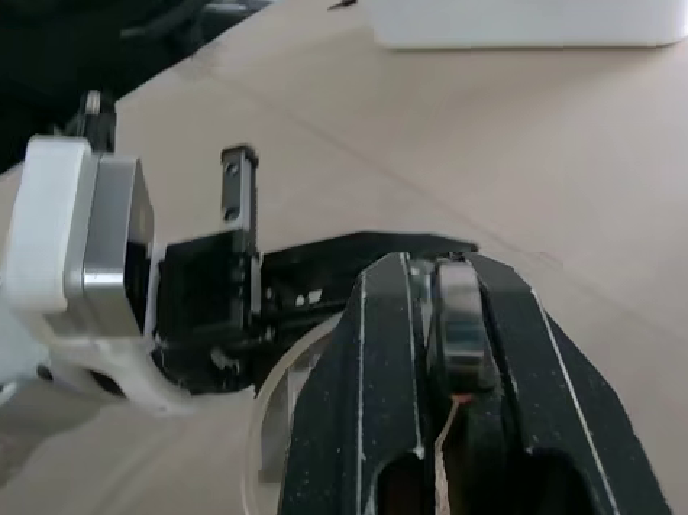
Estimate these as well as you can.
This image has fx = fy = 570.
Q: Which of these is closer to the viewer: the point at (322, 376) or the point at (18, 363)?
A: The point at (322, 376)
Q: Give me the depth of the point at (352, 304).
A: 76 mm
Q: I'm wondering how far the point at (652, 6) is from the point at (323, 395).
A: 369 mm
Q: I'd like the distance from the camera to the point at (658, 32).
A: 345 mm
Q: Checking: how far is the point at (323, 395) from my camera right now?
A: 66 mm
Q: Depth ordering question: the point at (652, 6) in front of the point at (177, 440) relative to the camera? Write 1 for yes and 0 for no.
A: 0
